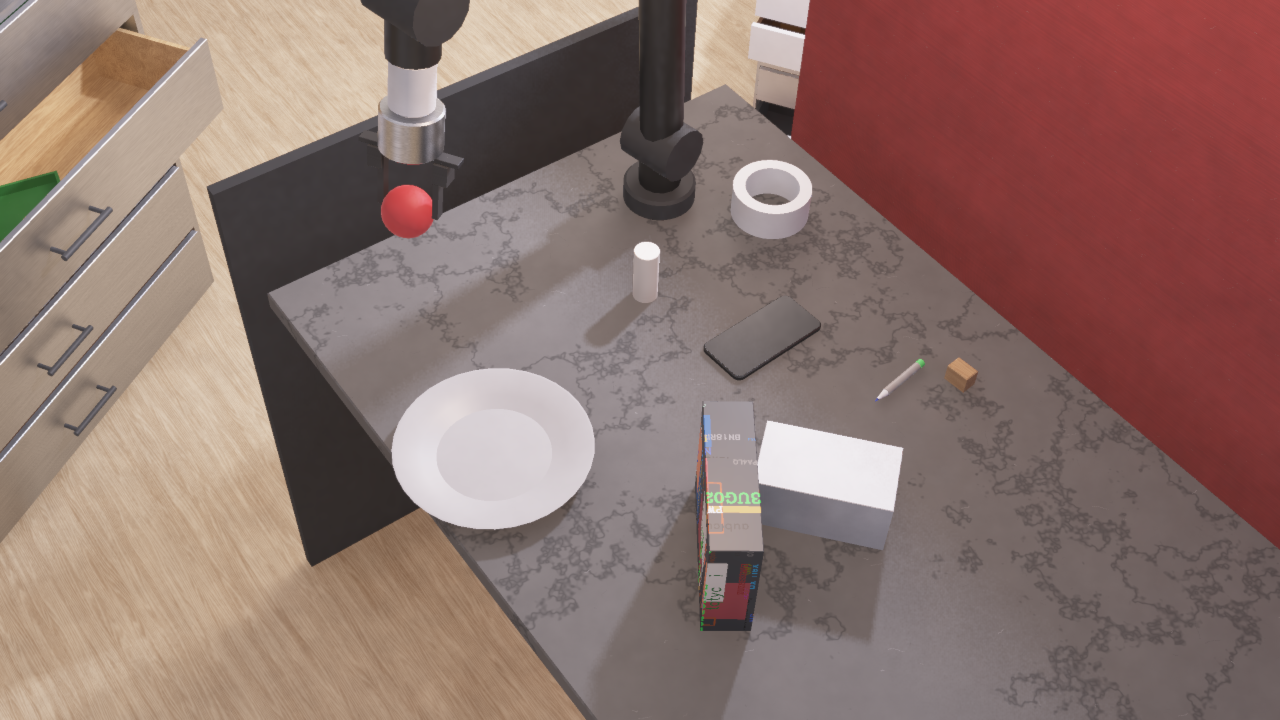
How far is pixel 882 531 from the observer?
1653mm

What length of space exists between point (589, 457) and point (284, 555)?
1032mm

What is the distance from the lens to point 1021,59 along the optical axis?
6.320 feet

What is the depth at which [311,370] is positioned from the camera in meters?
2.22

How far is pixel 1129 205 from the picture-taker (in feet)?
6.18

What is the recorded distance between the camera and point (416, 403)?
177.8 centimetres

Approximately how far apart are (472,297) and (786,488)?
0.53 m

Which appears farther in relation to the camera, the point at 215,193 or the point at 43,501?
the point at 43,501

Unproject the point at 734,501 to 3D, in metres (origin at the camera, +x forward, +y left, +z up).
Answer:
(1.525, -0.099, -0.148)

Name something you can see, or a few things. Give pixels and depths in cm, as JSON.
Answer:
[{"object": "phone", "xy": [761, 337], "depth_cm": 188.0}]

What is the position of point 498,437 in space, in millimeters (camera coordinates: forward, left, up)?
(1768, 172, -94)

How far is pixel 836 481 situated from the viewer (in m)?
1.65

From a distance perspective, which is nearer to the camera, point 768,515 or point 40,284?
point 768,515

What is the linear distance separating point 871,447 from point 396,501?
1150mm

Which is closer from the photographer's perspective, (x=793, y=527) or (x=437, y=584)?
(x=793, y=527)

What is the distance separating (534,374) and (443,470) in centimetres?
17.3

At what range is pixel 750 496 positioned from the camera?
5.018 feet

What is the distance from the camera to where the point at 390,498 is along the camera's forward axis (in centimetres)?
256.1
